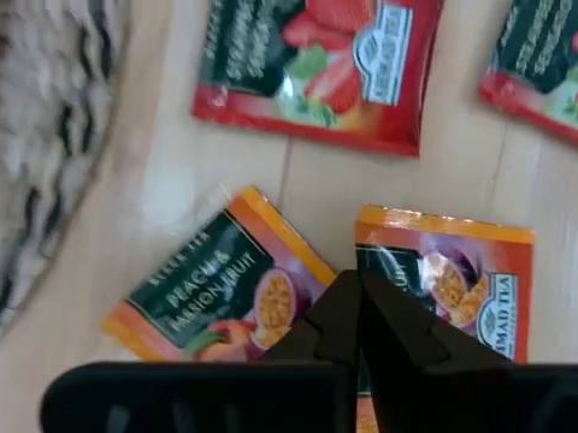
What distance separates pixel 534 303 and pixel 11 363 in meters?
0.180

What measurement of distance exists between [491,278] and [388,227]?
0.134 ft

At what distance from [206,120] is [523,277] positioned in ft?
0.395

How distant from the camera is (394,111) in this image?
127mm

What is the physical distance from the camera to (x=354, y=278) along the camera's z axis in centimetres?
9.7

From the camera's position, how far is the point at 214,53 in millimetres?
128

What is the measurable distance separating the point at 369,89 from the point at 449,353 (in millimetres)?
93

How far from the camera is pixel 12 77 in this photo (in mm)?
126

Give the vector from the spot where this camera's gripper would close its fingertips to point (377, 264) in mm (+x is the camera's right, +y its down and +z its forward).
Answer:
(8, -5, 13)

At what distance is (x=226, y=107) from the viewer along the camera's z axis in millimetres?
129

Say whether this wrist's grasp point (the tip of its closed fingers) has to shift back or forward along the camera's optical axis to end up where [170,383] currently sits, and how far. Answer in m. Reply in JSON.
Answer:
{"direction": "back", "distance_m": 0.072}

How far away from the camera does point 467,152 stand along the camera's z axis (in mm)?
132

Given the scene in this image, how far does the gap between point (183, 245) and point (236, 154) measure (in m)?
0.035

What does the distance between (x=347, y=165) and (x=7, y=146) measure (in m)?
0.106

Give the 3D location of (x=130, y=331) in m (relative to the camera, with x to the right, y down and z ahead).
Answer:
(-0.051, 0.037, 0.131)

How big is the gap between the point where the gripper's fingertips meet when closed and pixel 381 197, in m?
0.038

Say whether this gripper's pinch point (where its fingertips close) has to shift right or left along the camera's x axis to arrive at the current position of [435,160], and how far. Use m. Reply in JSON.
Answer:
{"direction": "right", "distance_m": 0.031}

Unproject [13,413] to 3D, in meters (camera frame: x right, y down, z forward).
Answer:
(-0.089, 0.064, 0.135)

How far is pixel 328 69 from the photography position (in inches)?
4.98

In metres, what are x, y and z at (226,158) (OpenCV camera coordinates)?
(-0.020, -0.019, 0.132)

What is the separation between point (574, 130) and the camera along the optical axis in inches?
5.09

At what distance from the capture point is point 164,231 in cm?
13.3
